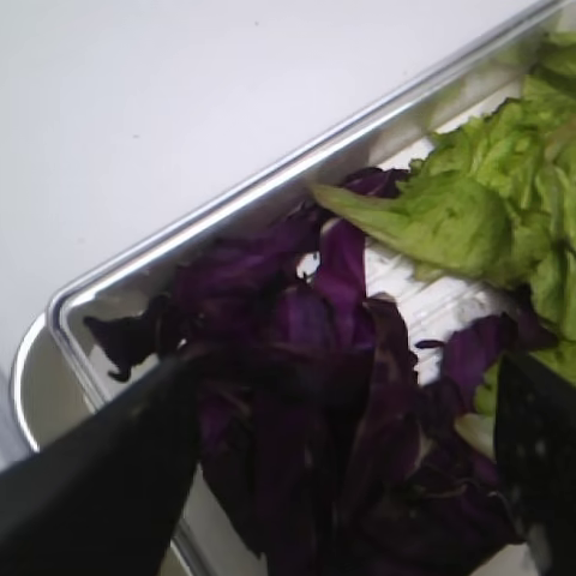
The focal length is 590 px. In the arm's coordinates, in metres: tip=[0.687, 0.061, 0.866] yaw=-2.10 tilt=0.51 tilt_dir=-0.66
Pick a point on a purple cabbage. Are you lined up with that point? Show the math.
Purple cabbage: at (319, 396)
Spot straight below the gripper: (335, 381)
Error right in the image ≈ -0.005 m
Error up in the image ≈ -0.004 m
Image right, in the arm's axes = (cos(yaw), sin(yaw)) = (cos(-2.10), sin(-2.10)) = (-0.505, -0.863)
Image up, in the arm's axes = (-sin(yaw), cos(yaw)) = (0.863, -0.505)
Move = error right × image right + error up × image up = -0.005 × (-0.505, -0.863) + (-0.004) × (0.863, -0.505) = (-0.001, 0.006) m
Target = tip + move = (0.687, 0.061) + (-0.001, 0.006) = (0.686, 0.067) m
Distance to move = √((-0.001)² + 0.006²) = 0.006 m
Lined up (within 0.02 m)? 0.006 < 0.02, so yes
